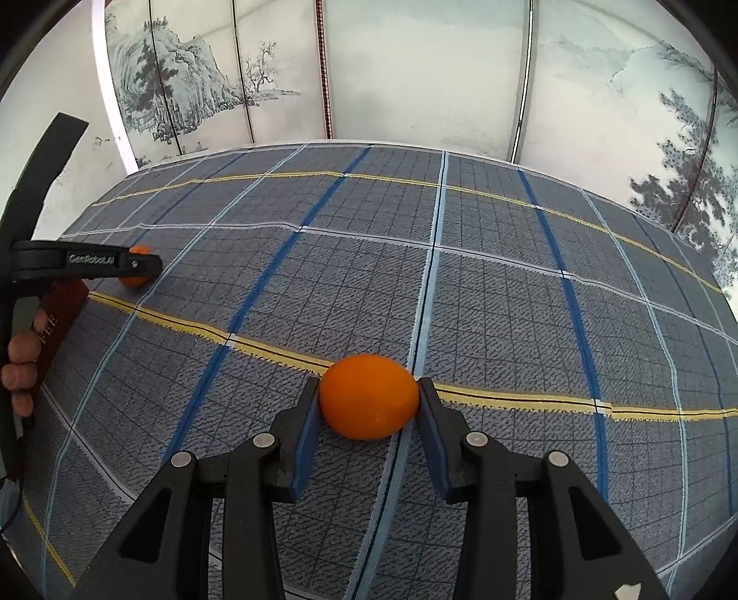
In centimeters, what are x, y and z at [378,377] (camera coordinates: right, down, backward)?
(0.5, 2.3, -10.1)

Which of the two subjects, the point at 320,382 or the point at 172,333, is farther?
the point at 172,333

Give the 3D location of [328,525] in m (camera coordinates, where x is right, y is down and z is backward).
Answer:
(-0.015, 0.084, -0.089)

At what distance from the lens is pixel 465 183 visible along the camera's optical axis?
0.266 meters

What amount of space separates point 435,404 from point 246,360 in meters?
0.098

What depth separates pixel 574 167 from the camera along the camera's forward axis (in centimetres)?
47.9

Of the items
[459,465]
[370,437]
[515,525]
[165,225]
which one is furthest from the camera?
[165,225]

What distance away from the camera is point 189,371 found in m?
0.134

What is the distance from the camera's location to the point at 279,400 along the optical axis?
125 mm

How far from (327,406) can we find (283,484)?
0.137ft

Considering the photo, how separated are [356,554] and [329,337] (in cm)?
10.6

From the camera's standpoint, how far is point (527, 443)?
0.105m

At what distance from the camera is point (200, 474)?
6.2 cm

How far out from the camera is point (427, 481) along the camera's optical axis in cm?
10.0

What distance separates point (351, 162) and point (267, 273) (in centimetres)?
20.4

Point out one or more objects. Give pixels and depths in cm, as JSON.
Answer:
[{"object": "plaid tabletop", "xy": [508, 300], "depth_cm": 16.0}, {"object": "smooth orange", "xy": [369, 403], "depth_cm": 9.6}]

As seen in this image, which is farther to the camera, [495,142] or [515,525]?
[495,142]

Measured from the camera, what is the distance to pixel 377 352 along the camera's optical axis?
141 millimetres
